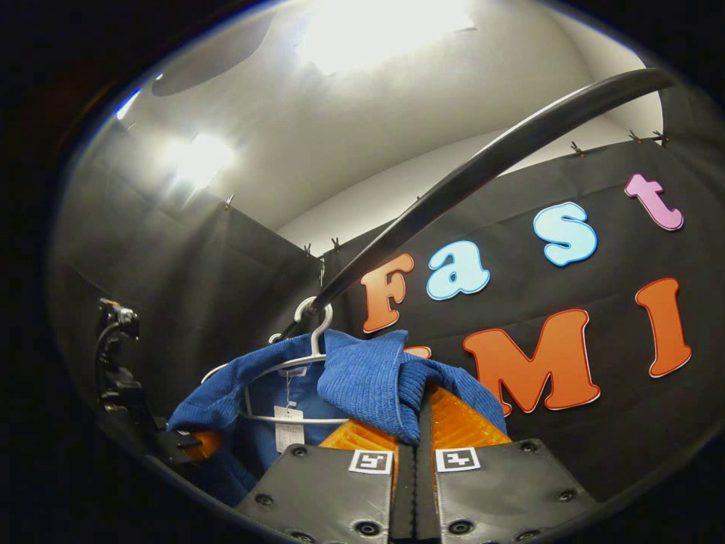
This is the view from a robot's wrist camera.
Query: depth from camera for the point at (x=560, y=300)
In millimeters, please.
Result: 471 millimeters.
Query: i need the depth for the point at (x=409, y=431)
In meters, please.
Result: 0.078 meters.
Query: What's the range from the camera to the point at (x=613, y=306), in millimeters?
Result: 348 millimeters.
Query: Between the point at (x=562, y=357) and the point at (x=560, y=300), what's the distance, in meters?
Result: 0.177 meters.
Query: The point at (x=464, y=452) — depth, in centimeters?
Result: 5.5 centimeters.
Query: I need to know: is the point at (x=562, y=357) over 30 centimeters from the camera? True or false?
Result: True.
